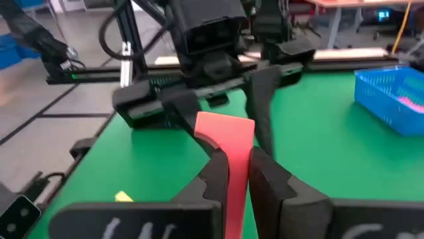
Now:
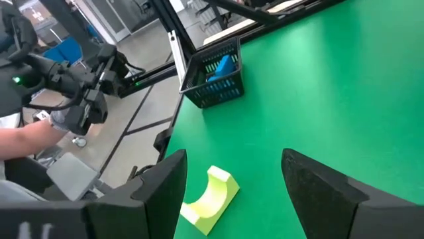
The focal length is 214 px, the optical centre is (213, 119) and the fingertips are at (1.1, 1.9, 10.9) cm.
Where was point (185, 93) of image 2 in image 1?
[119, 112]
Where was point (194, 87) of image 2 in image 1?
[131, 109]
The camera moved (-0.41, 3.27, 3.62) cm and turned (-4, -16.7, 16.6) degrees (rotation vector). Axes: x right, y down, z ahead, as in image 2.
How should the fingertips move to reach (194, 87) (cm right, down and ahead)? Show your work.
Match in image 1: (131, 109)
Lens distortion: small
Without the rotation = (131, 109) rotated by (4, 16.7, -16.6) degrees = (195, 109)
Parallax in y = 109 - 87 = 22 px
Pixels from centre = 109 - 119 = -10 px
Depth = (focal length × move down - pixels from centre × move ahead) / parallax = (214 × 3.27 - (-10) × 3.62) / 22 = (699.78 - (-36.2)) / 22 = 735.98 / 22 = 33.5 cm
Right of the camera = (x - centre x) × depth / focal length = (194 - 213) × 33.5 / 214 = -3.0 cm
Down from the camera = (y - centre y) × depth / focal length = (87 - 119) × 33.5 / 214 = -5.0 cm
Offset = (right, down, depth) - fingertips = (-3.0, -5.0, 33.5) - (1.1, 1.9, 10.9) = (-4.1, -6.9, 22.6) cm
If I closed now, would that point be between the fingertips? no
